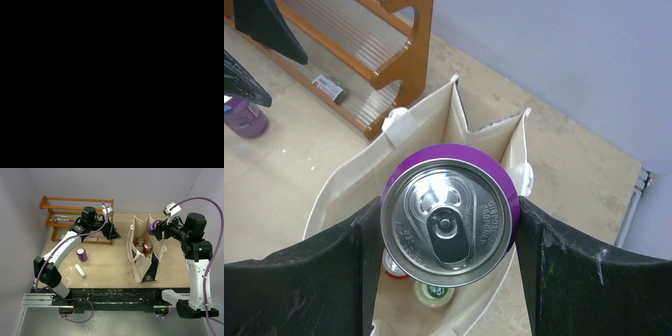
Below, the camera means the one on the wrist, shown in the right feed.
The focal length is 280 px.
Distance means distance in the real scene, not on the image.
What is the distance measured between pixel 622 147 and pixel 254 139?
33.64 inches

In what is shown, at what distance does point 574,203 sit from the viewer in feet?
2.041

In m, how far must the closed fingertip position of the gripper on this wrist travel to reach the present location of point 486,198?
0.035

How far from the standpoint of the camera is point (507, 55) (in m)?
0.670

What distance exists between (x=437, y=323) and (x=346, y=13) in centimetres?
77.0

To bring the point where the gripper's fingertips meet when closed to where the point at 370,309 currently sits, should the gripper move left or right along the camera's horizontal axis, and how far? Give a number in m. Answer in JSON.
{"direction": "left", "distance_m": 0.032}

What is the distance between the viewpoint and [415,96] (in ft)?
2.111

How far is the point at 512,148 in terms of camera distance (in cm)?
32.1

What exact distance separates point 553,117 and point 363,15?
1.864 feet

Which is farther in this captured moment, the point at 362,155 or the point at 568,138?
the point at 568,138

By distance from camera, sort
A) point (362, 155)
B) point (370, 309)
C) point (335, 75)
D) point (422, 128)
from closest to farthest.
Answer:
point (370, 309) → point (362, 155) → point (422, 128) → point (335, 75)

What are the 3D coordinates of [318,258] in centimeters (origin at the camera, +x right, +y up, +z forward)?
(-3.5, -2.2, 7.1)

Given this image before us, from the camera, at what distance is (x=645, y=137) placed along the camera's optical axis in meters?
0.636

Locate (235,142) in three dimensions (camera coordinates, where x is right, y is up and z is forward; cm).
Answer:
(-44.6, 6.0, 55.7)

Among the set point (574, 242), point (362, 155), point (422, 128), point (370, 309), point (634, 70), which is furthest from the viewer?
point (634, 70)

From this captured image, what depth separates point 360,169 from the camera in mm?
292

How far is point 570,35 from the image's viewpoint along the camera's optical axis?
0.552m

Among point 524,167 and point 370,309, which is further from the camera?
point 524,167

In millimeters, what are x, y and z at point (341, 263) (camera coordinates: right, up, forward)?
(-34, -28, 83)

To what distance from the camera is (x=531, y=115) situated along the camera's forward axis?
69.1 cm

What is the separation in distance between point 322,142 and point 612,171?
67.7 cm

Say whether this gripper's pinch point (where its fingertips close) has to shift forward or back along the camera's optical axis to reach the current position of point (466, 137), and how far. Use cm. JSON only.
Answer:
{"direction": "forward", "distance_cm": 16.5}

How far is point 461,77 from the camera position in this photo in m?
0.701

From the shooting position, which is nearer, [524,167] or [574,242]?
[574,242]

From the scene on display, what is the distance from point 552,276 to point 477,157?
57 millimetres

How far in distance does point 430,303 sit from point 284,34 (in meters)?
0.377

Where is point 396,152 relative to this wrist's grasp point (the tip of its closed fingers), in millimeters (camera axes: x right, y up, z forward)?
(-65, 38, 175)
